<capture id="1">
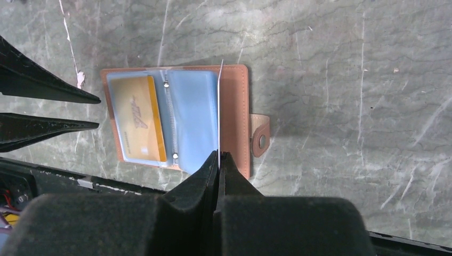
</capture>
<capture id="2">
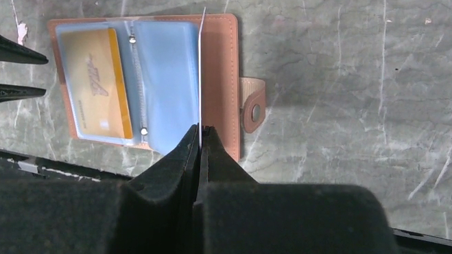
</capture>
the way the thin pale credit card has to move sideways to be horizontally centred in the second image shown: right.
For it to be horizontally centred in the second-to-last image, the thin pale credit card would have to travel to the right.
